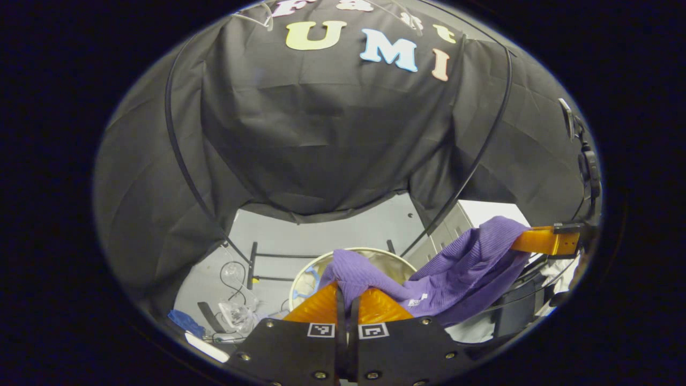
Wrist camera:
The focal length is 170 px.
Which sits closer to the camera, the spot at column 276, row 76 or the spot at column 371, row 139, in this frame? The spot at column 276, row 76.
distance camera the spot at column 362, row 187 940 mm.
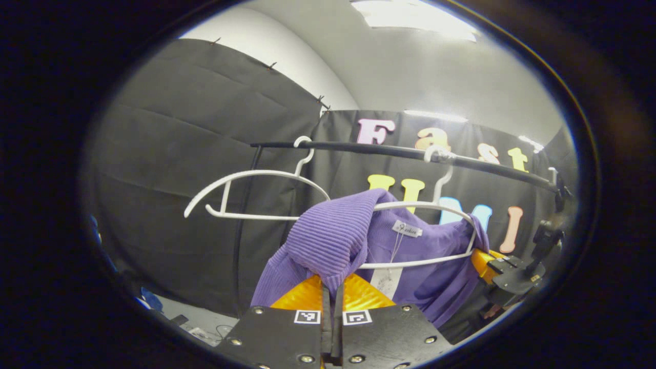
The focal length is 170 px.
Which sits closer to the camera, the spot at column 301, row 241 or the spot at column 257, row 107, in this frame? The spot at column 301, row 241.
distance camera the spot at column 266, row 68 860 mm.
